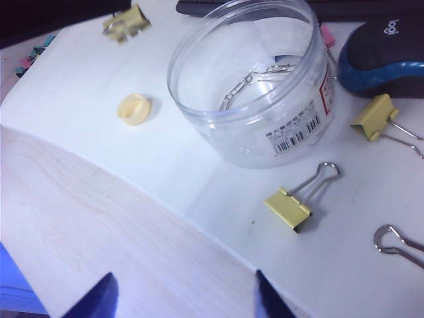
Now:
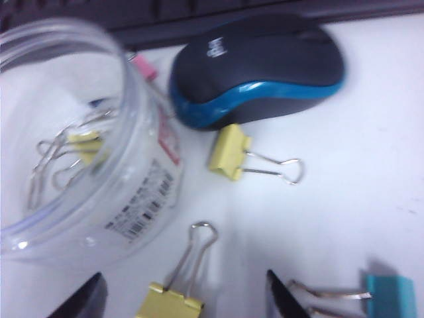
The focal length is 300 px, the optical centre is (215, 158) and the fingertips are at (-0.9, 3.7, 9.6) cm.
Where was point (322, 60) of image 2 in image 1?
out of view
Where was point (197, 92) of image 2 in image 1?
[362, 61]
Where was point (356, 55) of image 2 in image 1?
out of view
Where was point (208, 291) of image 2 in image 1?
[318, 210]
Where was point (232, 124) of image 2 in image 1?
[385, 94]
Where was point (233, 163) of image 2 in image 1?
[375, 126]
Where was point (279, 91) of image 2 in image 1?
out of view
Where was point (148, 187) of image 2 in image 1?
[301, 119]
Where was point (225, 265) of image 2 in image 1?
[338, 198]
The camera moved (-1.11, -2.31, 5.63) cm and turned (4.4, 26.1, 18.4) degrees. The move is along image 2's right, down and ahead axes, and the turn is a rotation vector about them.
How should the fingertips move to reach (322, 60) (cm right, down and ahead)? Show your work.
In image 1: out of view, so can't triangulate
Depth ≈ 15.5 cm
Right of the camera = (x - centre x) * depth / focal length = (322 - 215) * 15.5 / 300 = 5.5 cm
Down from the camera = (y - centre y) * depth / focal length = (60 - 158) * 15.5 / 300 = -5.1 cm
From the fingertips = (right, down, depth) - fingertips = (5.5, -5.1, 15.5) - (-0.9, 3.7, 9.6) = (6.4, -8.8, 5.9) cm
Is that point where the fingertips would close? no
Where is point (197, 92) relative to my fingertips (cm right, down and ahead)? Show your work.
In image 1: (362, 61)
Lens distortion: small
Without the rotation = (362, 61) rotated by (-4.4, -26.1, -18.4) degrees = (186, 76)
Shift in y = 76 - 92 = -16 px
Pixels from centre = 76 - 158 = -82 px
Depth = (focal length * move down - pixels from centre * move ahead) / shift = (300 * (-2.31) - (-82) * 5.63) / (-16) = (-693 - (-461.66)) / (-16) = -231.34 / (-16) = 14.5 cm
Right of the camera = (x - centre x) * depth / focal length = (197 - 215) * 14.5 / 300 = -0.9 cm
Down from the camera = (y - centre y) * depth / focal length = (92 - 158) * 14.5 / 300 = -3.2 cm
From the fingertips = (right, down, depth) - fingertips = (-0.9, -3.2, 14.5) - (-0.9, 3.7, 9.6) = (0.0, -6.9, 4.9) cm
Is that point where the fingertips would close? no
